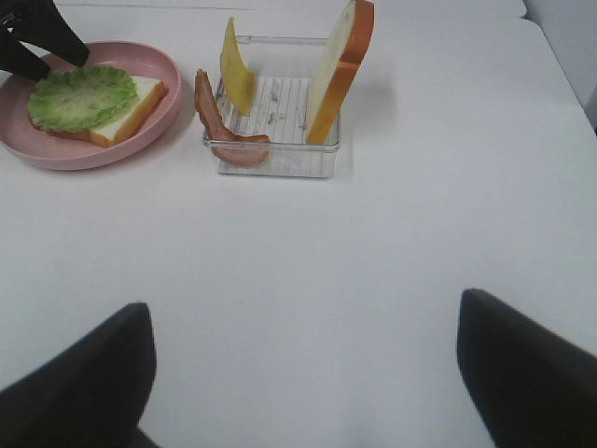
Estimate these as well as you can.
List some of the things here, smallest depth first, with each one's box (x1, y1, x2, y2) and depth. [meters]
- bread slice: [306, 0, 374, 144], 0.418 m
- brown bacon strip: [194, 69, 270, 167], 0.440 m
- pink plate: [0, 41, 182, 170], 0.497 m
- green lettuce leaf: [27, 66, 137, 133], 0.514 m
- bread slice: [50, 76, 167, 147], 0.532 m
- yellow cheese slice: [220, 17, 256, 116], 0.538 m

